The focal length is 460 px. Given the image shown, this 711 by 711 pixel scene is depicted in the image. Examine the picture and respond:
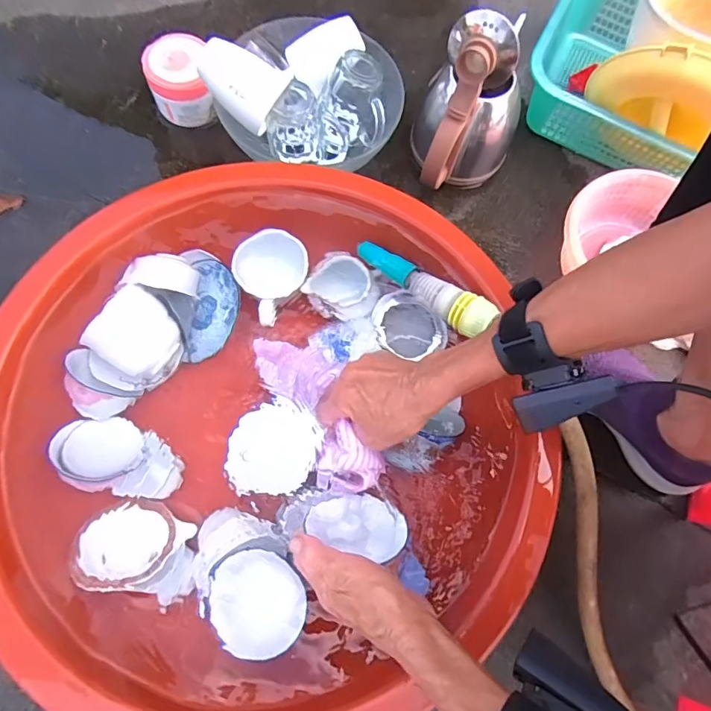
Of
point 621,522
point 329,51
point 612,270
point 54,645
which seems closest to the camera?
point 612,270

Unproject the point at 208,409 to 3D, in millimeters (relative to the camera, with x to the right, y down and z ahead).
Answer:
(-145, 53, 454)

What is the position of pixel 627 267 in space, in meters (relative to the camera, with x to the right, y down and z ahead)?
(0.155, -0.050, 0.263)

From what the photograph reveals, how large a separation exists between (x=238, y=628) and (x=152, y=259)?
36.4cm

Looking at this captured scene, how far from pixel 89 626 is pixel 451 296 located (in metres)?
0.43

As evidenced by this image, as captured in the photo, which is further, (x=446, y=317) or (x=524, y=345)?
(x=446, y=317)

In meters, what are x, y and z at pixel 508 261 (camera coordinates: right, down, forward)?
(0.213, -0.131, 0.641)

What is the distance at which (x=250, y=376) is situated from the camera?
0.43 meters

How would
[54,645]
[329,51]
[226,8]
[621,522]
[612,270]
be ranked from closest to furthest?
[612,270] → [54,645] → [621,522] → [329,51] → [226,8]

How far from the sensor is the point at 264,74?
1.784ft

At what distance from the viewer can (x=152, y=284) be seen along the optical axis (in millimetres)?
479

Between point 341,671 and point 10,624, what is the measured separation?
0.26 m

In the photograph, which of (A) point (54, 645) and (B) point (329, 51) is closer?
(A) point (54, 645)

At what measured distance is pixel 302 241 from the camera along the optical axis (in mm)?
523

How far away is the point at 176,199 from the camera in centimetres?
48.3

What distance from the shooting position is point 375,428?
400 millimetres

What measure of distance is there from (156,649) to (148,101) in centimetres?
68.7

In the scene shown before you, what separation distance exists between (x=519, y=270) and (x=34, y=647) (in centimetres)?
64.8

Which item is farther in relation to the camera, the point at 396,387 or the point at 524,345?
the point at 396,387

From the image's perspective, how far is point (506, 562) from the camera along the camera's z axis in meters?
0.41

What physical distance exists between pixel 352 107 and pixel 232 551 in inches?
21.37

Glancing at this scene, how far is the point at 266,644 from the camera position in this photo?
15.52 inches

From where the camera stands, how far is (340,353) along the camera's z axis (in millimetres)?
468
